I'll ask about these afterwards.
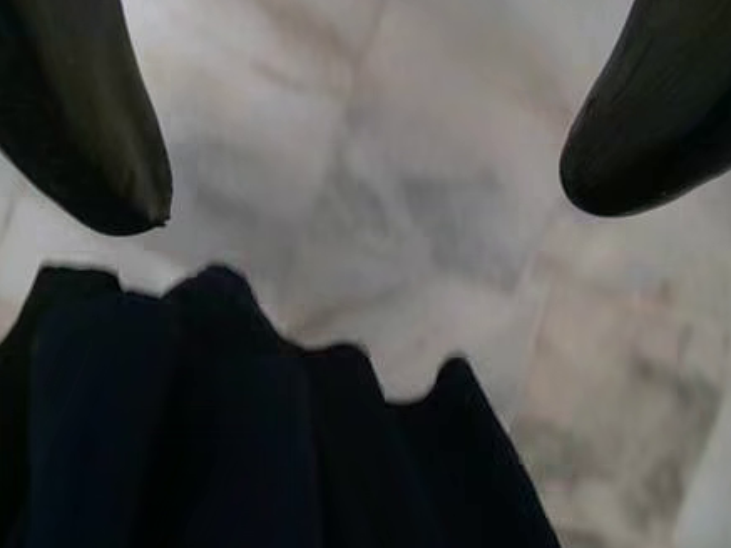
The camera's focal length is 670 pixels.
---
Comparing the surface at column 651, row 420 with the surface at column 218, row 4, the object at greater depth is the surface at column 651, row 420.
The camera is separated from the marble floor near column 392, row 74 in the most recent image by 65.9 cm.
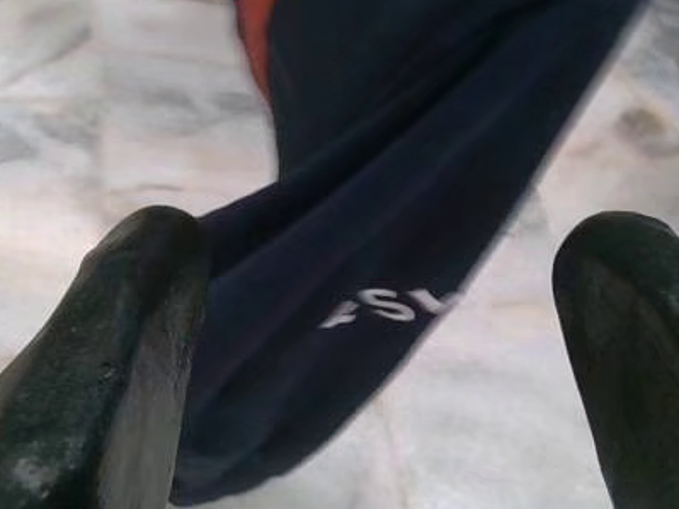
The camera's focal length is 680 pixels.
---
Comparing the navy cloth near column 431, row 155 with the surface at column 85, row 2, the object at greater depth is the surface at column 85, row 2.
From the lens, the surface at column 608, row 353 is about 8.5 cm away.
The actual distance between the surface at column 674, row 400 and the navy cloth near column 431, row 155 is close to 8.9 cm.
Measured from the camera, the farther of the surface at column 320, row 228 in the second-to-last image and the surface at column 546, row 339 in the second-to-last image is the surface at column 546, row 339 in the second-to-last image.
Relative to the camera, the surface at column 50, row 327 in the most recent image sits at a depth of 7.0 cm.
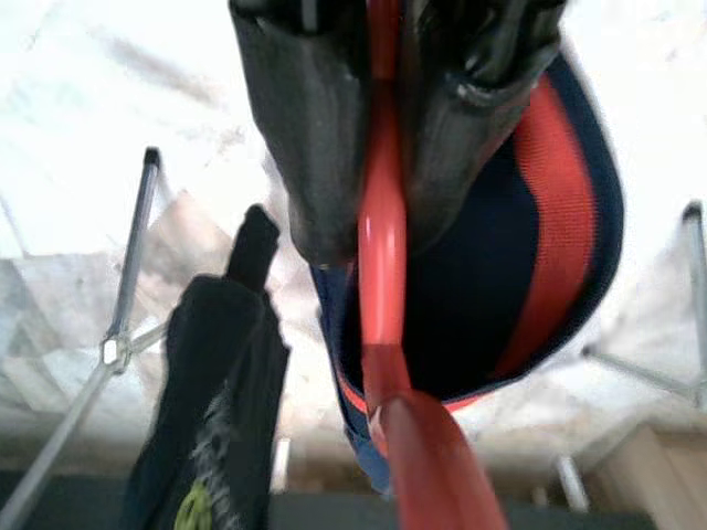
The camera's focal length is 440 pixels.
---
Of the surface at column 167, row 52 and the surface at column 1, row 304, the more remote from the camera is the surface at column 1, row 304.
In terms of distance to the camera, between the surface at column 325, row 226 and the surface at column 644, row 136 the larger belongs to the surface at column 644, row 136.
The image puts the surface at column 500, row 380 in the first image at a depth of 82.9 cm.
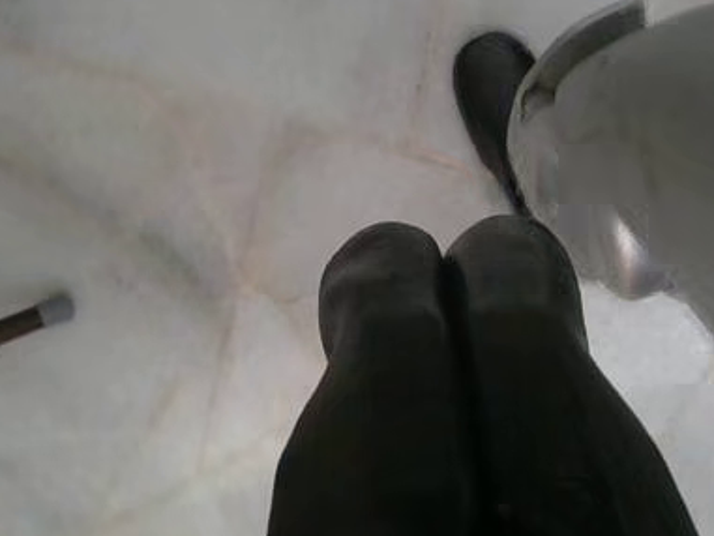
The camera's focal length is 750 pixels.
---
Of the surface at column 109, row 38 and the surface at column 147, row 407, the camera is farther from the surface at column 147, row 407.
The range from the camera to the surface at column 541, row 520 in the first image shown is 22.4 cm.
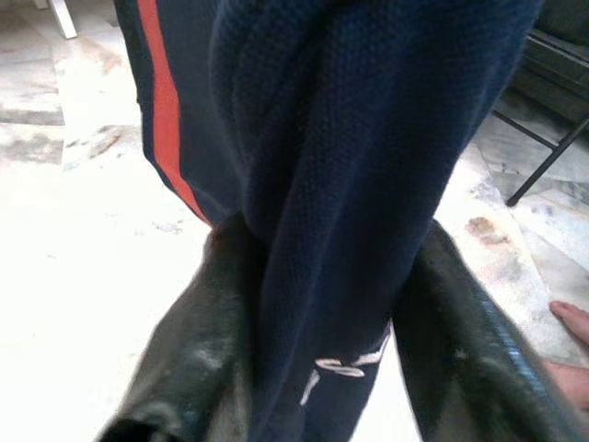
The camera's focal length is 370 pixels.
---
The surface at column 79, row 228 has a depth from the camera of 88.3 cm.
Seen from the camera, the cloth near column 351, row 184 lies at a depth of 5.9 cm.
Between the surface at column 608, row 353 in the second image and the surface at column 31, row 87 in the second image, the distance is 97.7 cm.
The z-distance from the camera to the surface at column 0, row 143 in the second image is 87.5 cm.
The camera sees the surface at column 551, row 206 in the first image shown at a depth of 75.3 cm.
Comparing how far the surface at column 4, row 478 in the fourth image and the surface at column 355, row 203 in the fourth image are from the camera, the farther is the surface at column 4, row 478 in the fourth image.
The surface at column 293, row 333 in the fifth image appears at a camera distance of 6.7 cm.
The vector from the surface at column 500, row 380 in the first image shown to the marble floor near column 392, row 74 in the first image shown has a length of 39.8 cm.
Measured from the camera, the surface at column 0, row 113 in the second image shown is 89.3 cm away.
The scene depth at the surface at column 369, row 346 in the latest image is 8.4 cm.
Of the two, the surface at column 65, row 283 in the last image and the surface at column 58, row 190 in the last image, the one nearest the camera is the surface at column 65, row 283 in the last image.
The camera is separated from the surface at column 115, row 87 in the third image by 77.6 cm.
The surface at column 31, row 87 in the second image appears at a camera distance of 91.7 cm.
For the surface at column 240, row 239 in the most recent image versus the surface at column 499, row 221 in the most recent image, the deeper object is the surface at column 499, row 221 in the most recent image.
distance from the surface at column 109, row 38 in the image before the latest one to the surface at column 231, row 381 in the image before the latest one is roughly 30.1 cm
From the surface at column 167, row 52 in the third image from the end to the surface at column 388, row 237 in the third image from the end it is 82.5 cm.
